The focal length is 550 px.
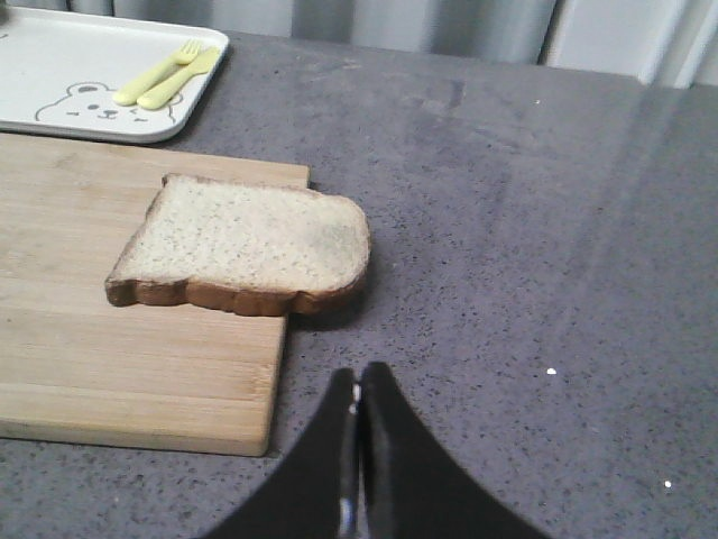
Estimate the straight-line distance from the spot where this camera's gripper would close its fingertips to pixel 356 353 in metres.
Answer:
0.197

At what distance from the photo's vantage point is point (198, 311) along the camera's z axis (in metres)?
0.303

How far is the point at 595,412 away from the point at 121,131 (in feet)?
1.296

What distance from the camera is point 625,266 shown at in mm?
401

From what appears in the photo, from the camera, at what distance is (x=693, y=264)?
411 millimetres

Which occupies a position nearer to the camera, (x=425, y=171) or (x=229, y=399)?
(x=229, y=399)

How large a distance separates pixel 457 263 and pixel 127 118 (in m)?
0.315

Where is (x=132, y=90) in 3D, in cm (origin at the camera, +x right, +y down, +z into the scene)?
(-20.5, -15.3, 51.3)

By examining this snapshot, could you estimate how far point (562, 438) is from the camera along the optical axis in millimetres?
283

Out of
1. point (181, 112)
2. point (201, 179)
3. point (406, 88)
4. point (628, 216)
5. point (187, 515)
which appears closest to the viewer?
point (187, 515)

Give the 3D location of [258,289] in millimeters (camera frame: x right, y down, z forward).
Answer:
(-52, 17, 296)

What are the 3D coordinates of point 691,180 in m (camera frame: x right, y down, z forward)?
(0.310, -0.070, 0.513)

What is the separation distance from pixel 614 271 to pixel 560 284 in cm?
4.8

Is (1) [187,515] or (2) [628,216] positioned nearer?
(1) [187,515]

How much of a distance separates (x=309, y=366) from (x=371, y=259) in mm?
102

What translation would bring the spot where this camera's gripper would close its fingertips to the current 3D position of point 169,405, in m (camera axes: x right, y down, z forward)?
(-0.088, 0.037, 0.139)

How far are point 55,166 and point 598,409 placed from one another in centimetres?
38.5

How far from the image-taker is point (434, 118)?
562mm

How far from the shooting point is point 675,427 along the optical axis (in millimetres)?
295

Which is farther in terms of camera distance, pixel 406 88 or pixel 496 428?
pixel 406 88

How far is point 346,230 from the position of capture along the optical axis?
13.59 inches

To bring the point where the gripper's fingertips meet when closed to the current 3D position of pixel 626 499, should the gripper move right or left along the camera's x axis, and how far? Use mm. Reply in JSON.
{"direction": "right", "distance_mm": 124}

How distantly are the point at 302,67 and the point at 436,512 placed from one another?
24.44 inches

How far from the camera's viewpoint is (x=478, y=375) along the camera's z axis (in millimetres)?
309

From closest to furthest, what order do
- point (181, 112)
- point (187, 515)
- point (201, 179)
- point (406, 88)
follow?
point (187, 515) → point (201, 179) → point (181, 112) → point (406, 88)

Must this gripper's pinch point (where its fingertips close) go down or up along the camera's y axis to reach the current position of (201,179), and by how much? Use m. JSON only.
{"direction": "up", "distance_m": 0.084}

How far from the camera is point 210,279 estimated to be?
0.978ft
